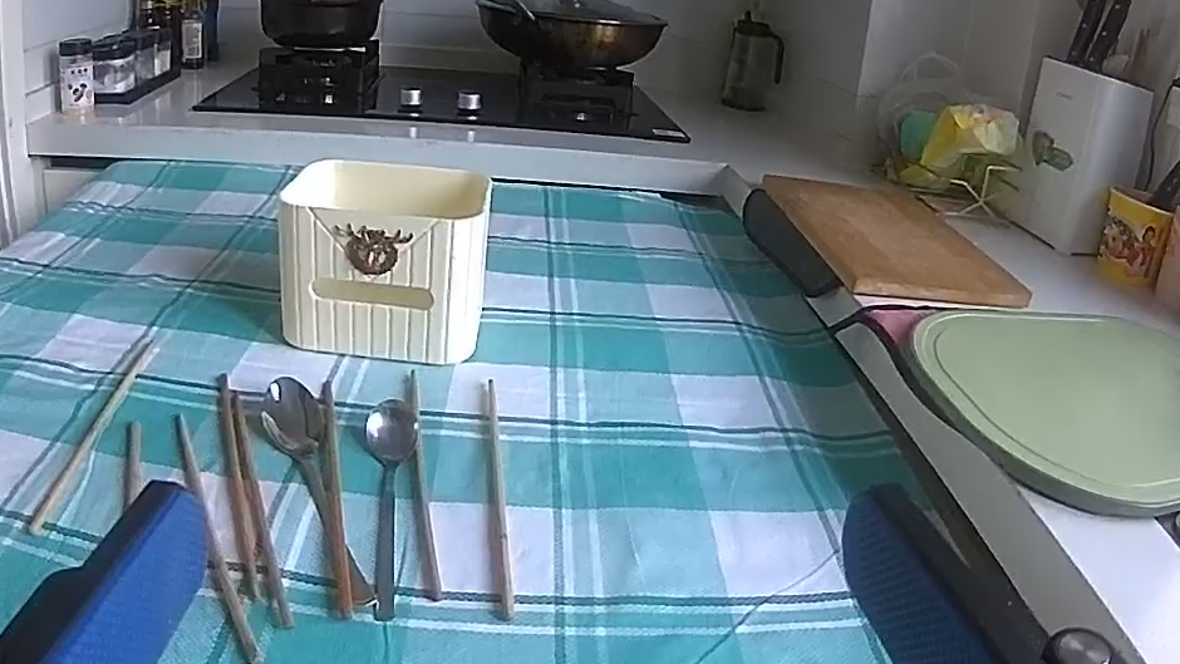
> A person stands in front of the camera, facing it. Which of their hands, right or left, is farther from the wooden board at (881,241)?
right
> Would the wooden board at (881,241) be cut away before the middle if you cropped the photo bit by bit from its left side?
no
